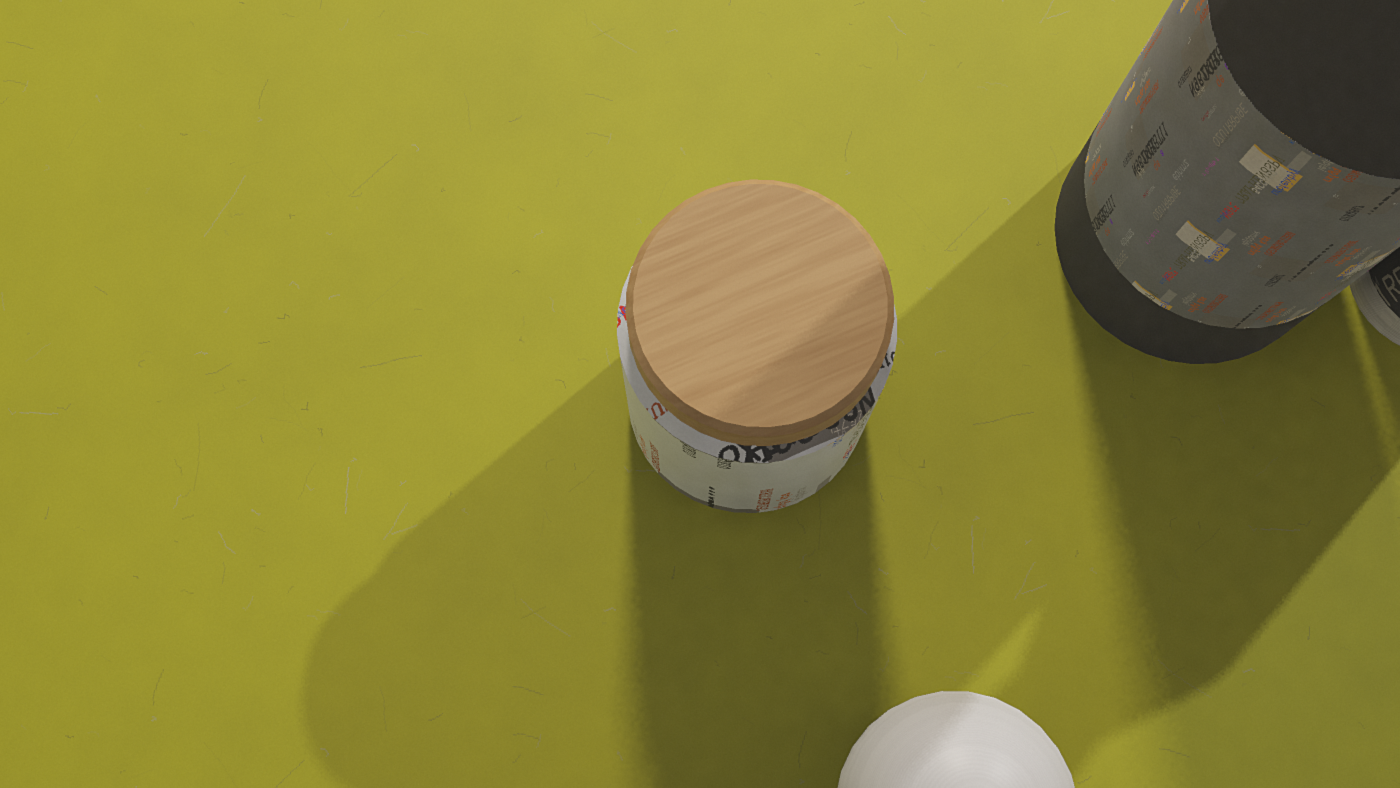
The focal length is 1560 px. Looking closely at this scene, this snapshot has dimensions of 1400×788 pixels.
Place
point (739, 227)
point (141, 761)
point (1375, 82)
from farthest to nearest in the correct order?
point (141, 761)
point (739, 227)
point (1375, 82)

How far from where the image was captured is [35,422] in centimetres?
49.1

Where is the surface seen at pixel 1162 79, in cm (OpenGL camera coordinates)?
(11.7, 7.9, -39.3)

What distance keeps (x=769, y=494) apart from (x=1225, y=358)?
15.8 centimetres

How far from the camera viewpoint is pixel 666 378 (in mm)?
390

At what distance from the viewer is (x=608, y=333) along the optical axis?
1.638ft

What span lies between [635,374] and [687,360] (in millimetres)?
22

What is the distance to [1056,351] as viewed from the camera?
49.9 cm

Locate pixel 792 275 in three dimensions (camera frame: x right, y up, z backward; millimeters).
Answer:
(24, 30, -397)

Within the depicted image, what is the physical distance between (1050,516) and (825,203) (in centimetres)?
14.3

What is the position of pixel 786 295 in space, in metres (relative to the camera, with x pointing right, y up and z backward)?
(0.022, 0.025, -0.396)

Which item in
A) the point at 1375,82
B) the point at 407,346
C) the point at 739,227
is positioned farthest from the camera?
the point at 407,346

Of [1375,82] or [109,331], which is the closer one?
[1375,82]

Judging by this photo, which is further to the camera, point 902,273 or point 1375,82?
point 902,273

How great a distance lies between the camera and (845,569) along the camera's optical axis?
18.94 inches

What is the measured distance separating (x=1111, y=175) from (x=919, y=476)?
4.35 inches

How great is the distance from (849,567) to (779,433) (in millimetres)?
106

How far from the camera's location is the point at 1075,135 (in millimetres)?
517

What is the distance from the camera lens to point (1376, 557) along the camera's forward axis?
19.02 inches

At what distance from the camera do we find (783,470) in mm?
419

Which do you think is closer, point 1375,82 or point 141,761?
point 1375,82

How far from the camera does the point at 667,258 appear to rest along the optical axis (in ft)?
1.307

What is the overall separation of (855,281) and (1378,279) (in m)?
0.193
